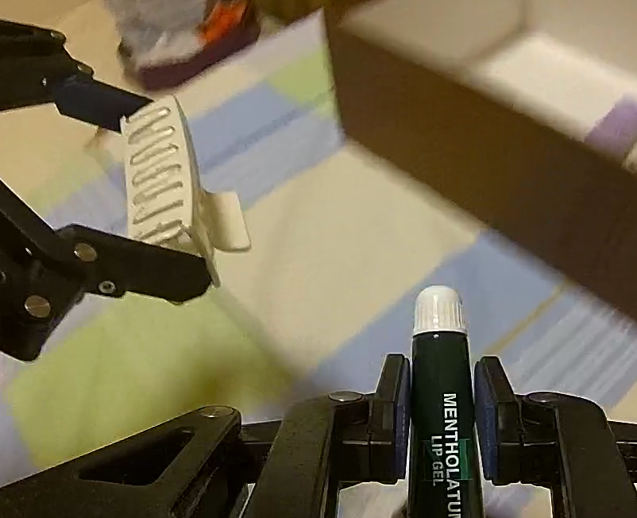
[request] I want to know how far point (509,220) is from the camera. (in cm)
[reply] 36.1 cm
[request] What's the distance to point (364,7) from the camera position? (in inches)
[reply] 16.4 in
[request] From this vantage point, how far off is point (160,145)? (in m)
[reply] 0.231 m
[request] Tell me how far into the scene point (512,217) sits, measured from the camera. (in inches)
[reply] 14.0 in
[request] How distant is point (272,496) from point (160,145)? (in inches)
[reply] 7.3 in
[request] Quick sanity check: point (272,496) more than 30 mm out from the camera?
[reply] yep
